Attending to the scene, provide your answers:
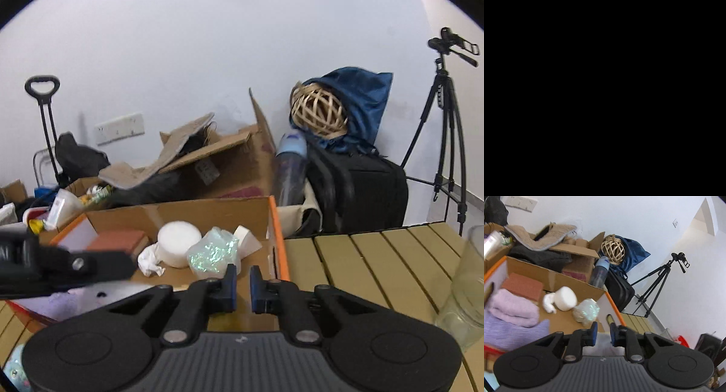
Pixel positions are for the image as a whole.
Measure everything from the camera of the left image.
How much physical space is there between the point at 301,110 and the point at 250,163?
0.331 meters

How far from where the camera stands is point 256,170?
1.515ft

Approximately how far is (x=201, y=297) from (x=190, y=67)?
85.7cm

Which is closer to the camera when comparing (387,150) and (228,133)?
(228,133)

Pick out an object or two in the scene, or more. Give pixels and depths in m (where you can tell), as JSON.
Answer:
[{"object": "black bag", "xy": [363, 187], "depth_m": 0.479}, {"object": "drinking glass", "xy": [466, 290]}, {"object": "white plush toy", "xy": [115, 292]}, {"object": "slatted table", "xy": [378, 262], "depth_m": 0.251}, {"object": "yellow plush toy", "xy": [222, 322]}]

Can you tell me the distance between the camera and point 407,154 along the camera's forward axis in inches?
24.81

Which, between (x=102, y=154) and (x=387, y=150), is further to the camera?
(x=387, y=150)

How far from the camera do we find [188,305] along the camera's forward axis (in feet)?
0.237

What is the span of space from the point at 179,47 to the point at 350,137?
68.9cm

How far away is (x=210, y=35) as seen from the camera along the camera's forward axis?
619mm

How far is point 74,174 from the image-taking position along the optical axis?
618mm

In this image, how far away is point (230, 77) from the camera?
70.1cm

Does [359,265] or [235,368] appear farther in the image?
[359,265]

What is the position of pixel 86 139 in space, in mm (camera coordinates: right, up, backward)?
(-706, 355, -792)

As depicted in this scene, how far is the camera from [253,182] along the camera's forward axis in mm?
465

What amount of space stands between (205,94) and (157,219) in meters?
0.614

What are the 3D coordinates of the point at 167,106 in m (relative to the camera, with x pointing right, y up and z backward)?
(-0.285, 0.426, -0.750)

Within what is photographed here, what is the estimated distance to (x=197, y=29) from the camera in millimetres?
604
